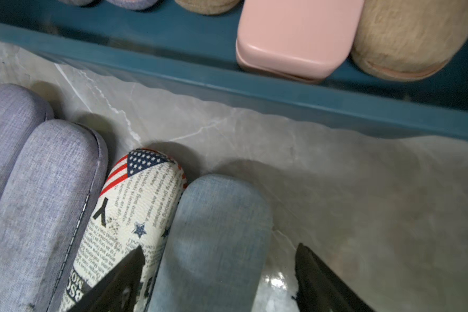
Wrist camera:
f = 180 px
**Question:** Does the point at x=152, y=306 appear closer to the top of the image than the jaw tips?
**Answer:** No.

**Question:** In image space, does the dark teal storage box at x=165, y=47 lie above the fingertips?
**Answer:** Yes.

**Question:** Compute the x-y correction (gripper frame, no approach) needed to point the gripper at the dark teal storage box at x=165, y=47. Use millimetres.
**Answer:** To center the dark teal storage box at x=165, y=47 on the tool axis, the gripper moves 44 millimetres left and 99 millimetres up.

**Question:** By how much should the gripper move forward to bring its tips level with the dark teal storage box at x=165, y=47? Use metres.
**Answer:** The approach-axis offset between the TCP and the dark teal storage box at x=165, y=47 is 0.11 metres.

